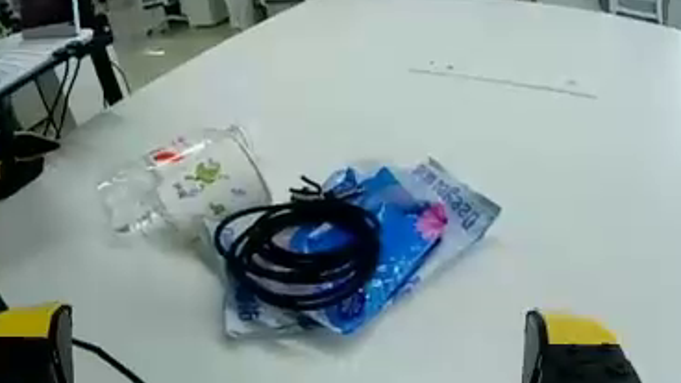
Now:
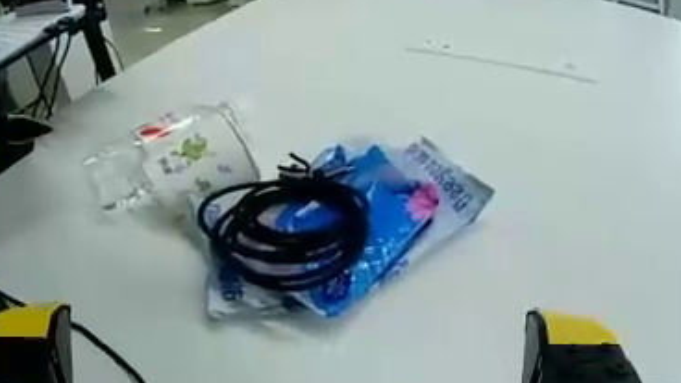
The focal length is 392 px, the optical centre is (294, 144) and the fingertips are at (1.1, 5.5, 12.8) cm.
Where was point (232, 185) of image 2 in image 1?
[246, 209]
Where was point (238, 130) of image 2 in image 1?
[250, 154]
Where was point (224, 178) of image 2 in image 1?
[238, 201]
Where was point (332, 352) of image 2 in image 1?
[346, 368]
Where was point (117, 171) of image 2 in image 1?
[130, 195]
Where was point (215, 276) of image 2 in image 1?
[231, 297]
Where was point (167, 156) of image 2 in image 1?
[181, 180]
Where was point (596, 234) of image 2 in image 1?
[600, 245]
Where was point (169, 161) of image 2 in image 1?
[183, 186]
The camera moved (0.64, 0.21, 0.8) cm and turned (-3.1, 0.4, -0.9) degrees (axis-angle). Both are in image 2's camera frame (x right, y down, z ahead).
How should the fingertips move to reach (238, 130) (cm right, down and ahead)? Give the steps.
In image 1: (250, 154)
Lens distortion: small
Corrected for the turn = (250, 154) rotated by (3.1, -0.4, 0.9) degrees = (247, 132)
Disparity in x = 247 − 238 = 9 px, too small to triangulate
Depth by eye ≈ 30.7 cm
Right of the camera = (x − centre x) × depth / focal length = (238 − 294) × 30.7 / 392 = -4.4 cm
Down from the camera = (y − centre y) × depth / focal length = (130 − 144) × 30.7 / 392 = -1.1 cm
Offset = (right, down, depth) − fingertips = (-4.4, -1.1, 30.7) − (1.1, 5.5, 12.8) = (-5.5, -6.6, 17.9) cm
Between the fingers? no
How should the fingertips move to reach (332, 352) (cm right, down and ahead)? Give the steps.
In image 1: (346, 368)
Lens distortion: too large to triangulate
Depth by eye ≈ 20.5 cm
Right of the camera ≈ 2.2 cm
Down from the camera ≈ 12.2 cm
Offset = (right, down, depth) − fingertips = (2.2, 12.2, 20.5) − (1.1, 5.5, 12.8) = (1.1, 6.7, 7.7) cm
Between the fingers? no
